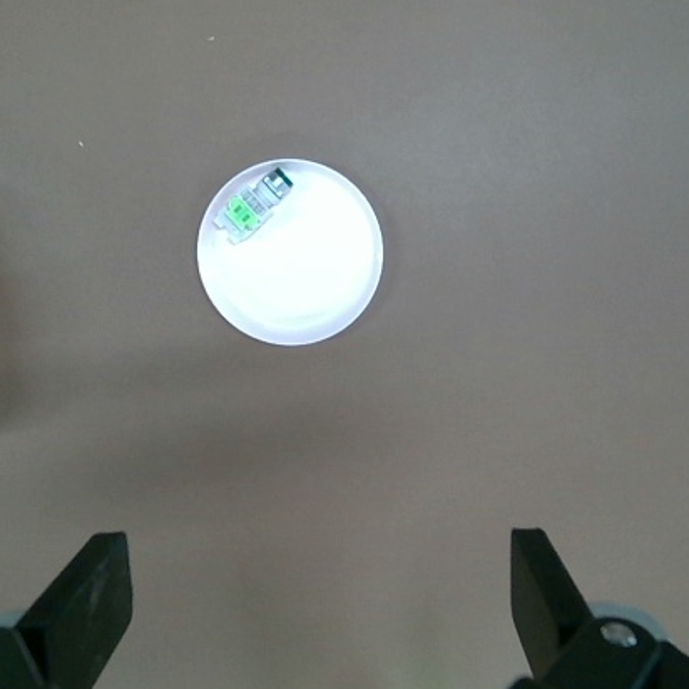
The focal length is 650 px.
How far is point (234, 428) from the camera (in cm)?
68.2
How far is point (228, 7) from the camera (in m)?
0.636
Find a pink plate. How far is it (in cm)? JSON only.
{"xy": [318, 280], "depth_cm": 66.2}
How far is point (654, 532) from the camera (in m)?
0.699
